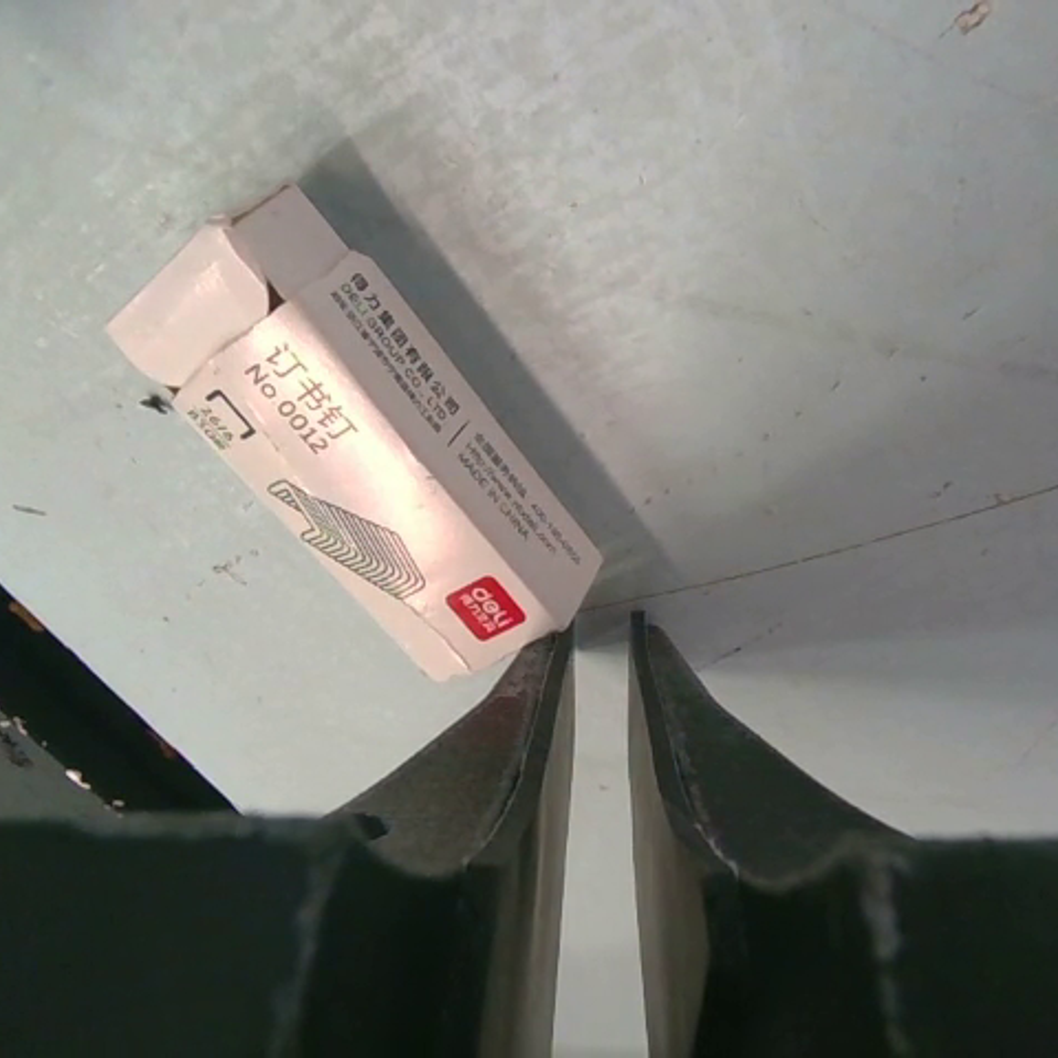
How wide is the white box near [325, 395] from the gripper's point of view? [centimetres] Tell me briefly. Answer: The white box near [325, 395] has a width of 3.0 cm.
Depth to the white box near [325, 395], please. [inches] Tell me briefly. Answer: The white box near [325, 395] appears at a camera distance of 4.5 in.
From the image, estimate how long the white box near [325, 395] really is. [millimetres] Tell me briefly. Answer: End to end, the white box near [325, 395] spans about 63 mm.
